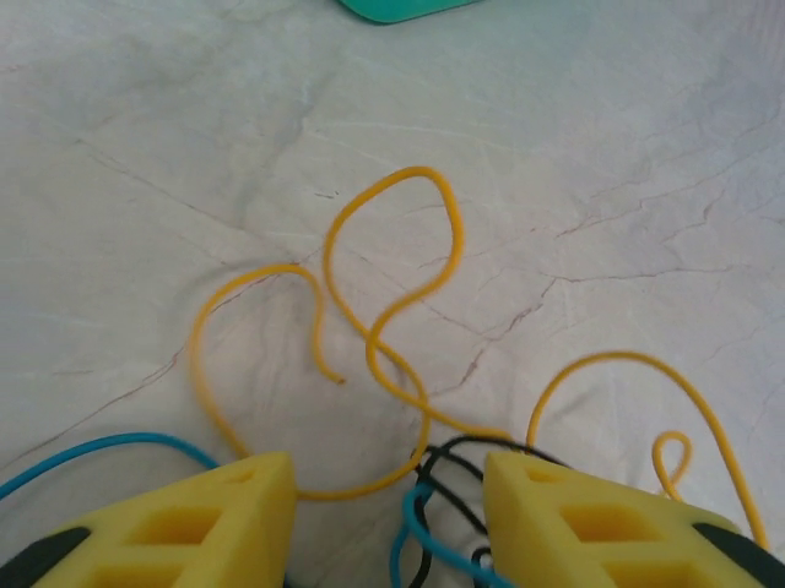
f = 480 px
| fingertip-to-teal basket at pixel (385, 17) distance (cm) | 14 |
